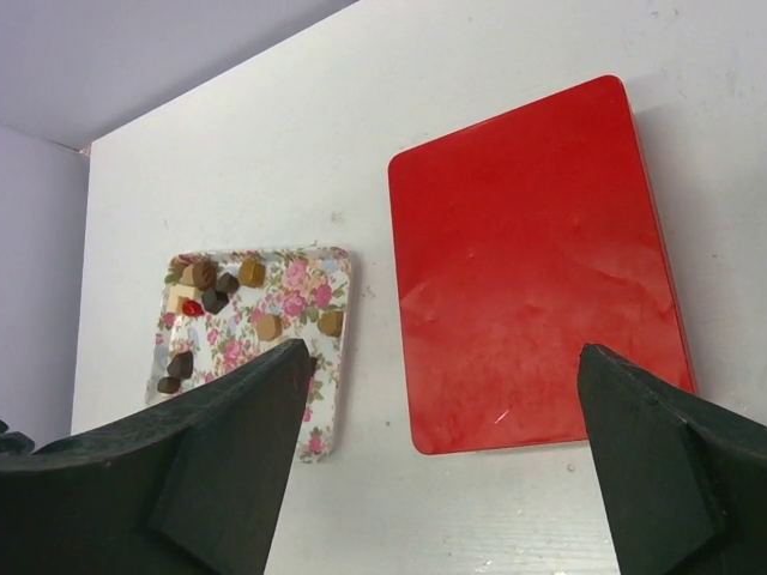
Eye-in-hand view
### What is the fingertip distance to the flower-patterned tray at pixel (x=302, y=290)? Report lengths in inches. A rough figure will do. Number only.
17

